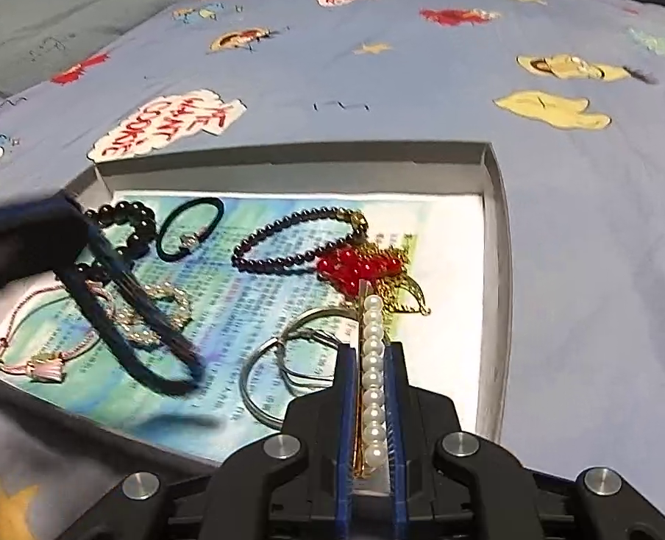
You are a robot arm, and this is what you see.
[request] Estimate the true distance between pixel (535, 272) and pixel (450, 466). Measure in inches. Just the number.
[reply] 5.9
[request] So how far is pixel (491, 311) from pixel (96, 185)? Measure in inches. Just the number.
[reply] 11.8
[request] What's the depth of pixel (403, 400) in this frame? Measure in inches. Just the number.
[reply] 3.8
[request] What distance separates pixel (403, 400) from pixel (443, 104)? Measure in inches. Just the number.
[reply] 12.6
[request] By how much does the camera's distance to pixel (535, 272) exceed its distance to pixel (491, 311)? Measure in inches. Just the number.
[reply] 1.3
